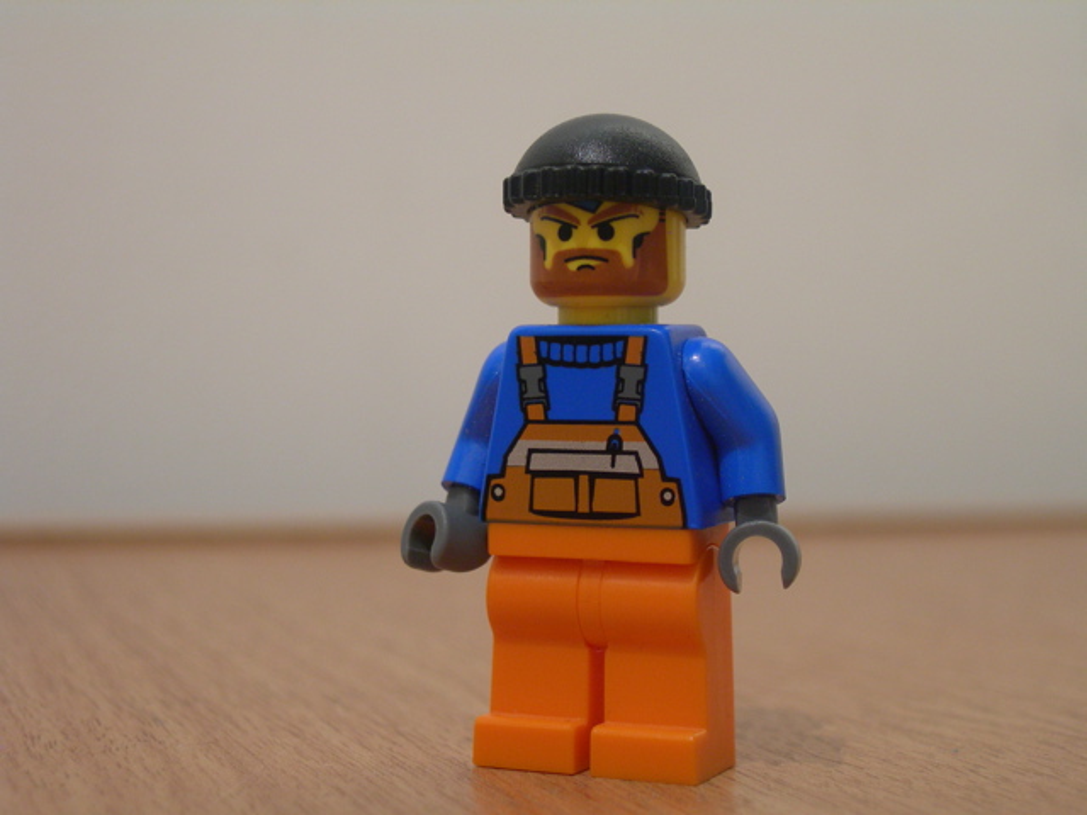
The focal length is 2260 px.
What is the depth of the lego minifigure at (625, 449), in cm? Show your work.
Opposite edges: (667, 134), (480, 768)
Physical span ≈ 4.3 cm
Span in the image = sqrt((667 - 480)^2 + (768 - 134)^2) = 661 px
Depth = focal length * physical span / span in the image = 2260 * 4.3 / 661 = 14.7 cm
